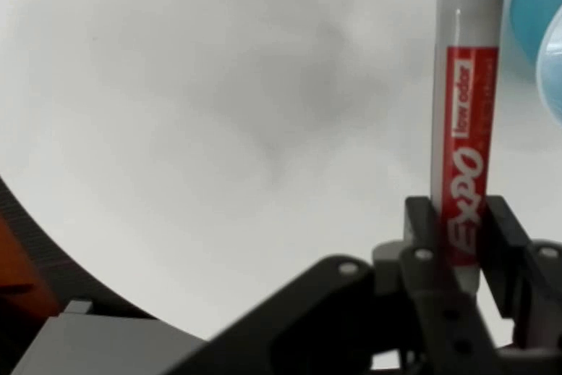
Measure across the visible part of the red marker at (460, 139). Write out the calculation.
Physical size ≈ 1.7 cm
Opposite edges: (432, 137), (490, 142)
Apparent size = √((490 - 432)² + (142 - 137)²) = 58 px
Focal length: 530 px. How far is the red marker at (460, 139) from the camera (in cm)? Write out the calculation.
Distance from the camera = focal length · physical size / apparent size = 530 · 1.7 / 58 = 15.5 cm
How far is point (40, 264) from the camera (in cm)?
137.2
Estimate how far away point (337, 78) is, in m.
0.39
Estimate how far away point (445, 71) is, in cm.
14.5
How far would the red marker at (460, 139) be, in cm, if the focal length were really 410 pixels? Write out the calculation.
Distance from the camera = focal length · physical size / apparent size = 410 · 1.7 / 58 = 12.0 cm
